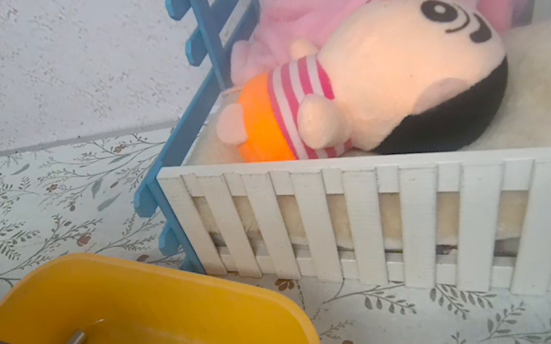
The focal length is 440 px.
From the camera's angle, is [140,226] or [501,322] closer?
[501,322]

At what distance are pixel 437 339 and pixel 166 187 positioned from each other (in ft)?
0.655

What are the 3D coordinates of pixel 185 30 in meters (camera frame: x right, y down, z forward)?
(-0.110, -0.155, 0.547)

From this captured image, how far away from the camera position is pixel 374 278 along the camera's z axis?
307 mm

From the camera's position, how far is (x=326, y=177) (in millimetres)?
264

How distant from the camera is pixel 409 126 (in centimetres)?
27.3

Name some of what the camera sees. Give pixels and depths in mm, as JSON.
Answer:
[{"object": "yellow storage box", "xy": [171, 277], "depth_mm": 280}]

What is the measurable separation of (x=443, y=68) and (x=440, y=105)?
0.019 meters

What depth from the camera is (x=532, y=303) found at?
27.5 centimetres

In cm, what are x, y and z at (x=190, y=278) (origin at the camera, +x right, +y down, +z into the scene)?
(-5.5, 6.5, 27.4)

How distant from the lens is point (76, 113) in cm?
63.4

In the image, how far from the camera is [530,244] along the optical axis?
254 millimetres

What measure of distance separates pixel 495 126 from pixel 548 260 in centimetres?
8.0

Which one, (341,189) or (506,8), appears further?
(506,8)

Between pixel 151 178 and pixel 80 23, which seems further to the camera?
pixel 80 23

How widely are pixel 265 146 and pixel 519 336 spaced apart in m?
0.187

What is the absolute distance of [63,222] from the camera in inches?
18.67

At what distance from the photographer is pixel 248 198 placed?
29.4cm
